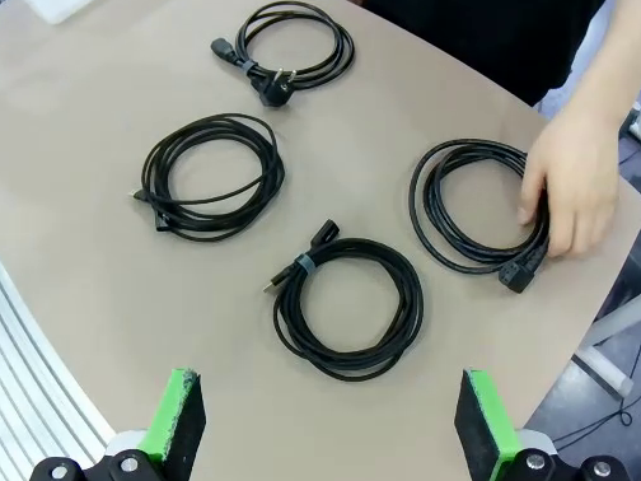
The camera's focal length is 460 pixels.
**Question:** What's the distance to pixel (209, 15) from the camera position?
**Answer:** 63.1 centimeters

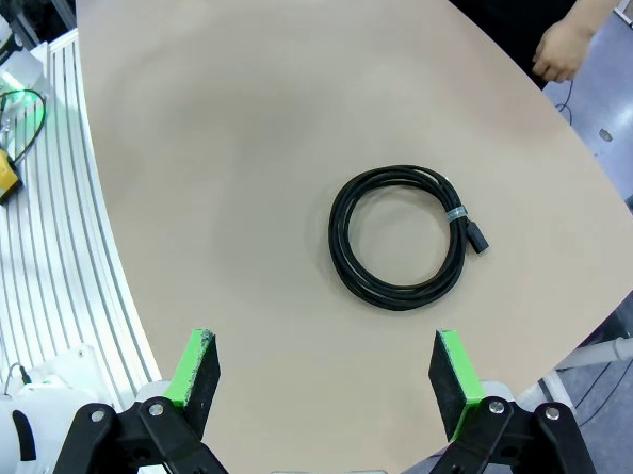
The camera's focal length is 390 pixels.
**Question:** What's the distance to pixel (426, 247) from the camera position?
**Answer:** 39.0 centimeters

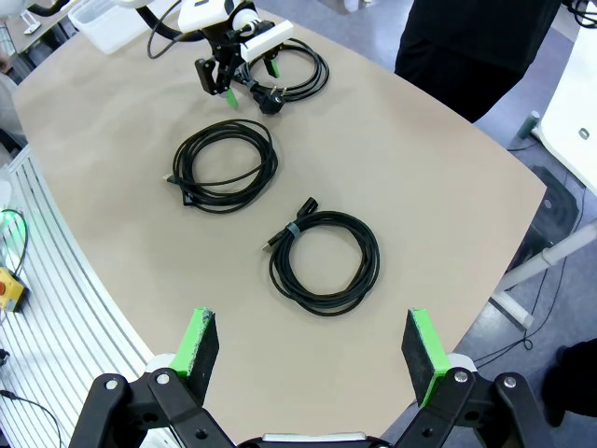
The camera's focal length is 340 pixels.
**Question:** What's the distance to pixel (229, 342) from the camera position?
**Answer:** 40.8 centimeters

